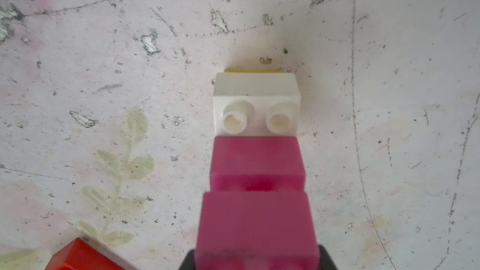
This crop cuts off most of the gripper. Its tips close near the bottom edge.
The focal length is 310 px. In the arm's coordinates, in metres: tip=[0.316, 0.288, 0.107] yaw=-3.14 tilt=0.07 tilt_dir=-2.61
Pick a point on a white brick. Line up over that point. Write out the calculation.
White brick: pixel (258, 103)
Going straight down, the gripper lands at: (253, 266)
Gap right in the picture ≈ 0.004 m
Gap up in the picture ≈ 0.037 m
Picture right, in the arm's axes = (cos(yaw), sin(yaw)) = (cos(-3.14), sin(-3.14)) = (-1.000, -0.002)
Picture up, in the arm's axes = (-sin(yaw), cos(yaw)) = (0.002, -1.000)
Move = gap right × picture right + gap up × picture up = 0.004 × (-1.000, -0.002) + 0.037 × (0.002, -1.000) = (-0.004, -0.037) m
Target = tip + move = (0.316, 0.288) + (-0.004, -0.037) = (0.312, 0.251) m
Distance to move = √((-0.004)² + (-0.037)²) = 0.037 m
Already lined up (within 0.02 m)? 0.037 ≥ 0.02, so no
